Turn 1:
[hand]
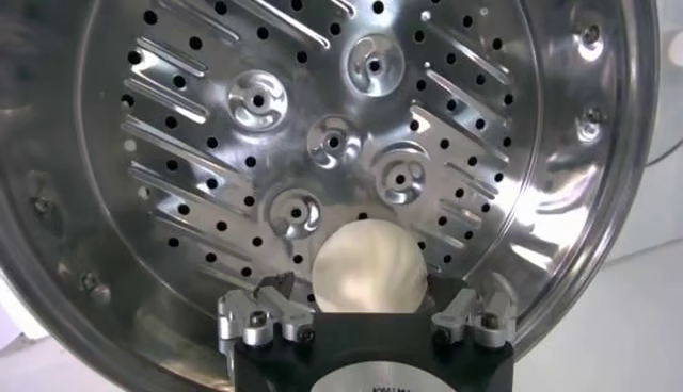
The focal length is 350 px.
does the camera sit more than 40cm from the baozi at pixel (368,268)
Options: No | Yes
No
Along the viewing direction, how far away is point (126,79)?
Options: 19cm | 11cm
19cm
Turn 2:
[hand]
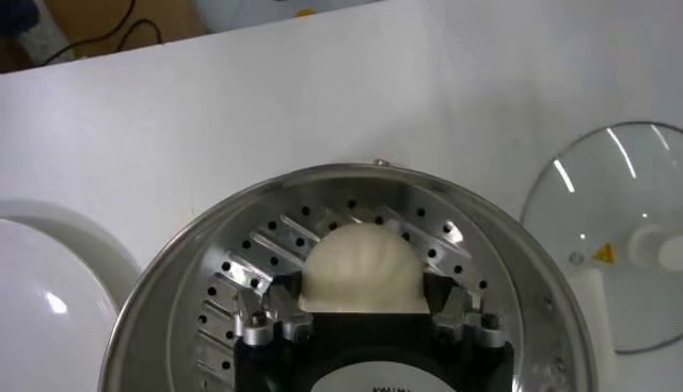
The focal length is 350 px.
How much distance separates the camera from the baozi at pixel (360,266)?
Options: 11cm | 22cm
22cm
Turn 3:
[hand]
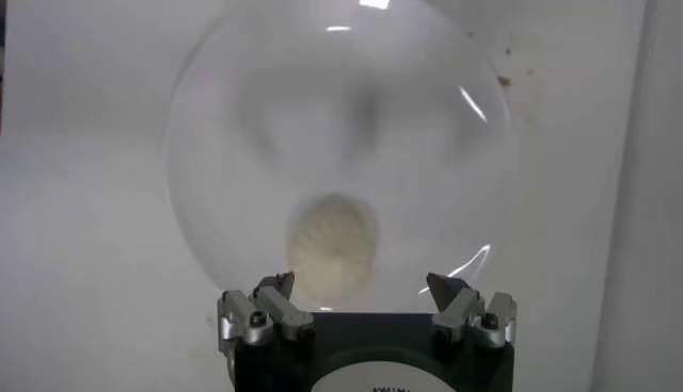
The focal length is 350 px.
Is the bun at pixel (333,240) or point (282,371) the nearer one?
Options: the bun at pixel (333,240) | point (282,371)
point (282,371)
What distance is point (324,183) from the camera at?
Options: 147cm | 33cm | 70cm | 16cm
33cm
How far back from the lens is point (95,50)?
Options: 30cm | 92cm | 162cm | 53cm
30cm
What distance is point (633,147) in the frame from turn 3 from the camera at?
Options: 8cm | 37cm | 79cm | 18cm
37cm
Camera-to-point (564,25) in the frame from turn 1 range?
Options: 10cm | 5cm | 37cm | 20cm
20cm
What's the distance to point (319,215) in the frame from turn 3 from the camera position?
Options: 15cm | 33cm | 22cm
33cm
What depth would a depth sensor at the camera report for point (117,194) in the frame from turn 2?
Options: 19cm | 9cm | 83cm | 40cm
40cm
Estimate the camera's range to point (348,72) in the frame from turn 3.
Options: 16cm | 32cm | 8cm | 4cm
32cm
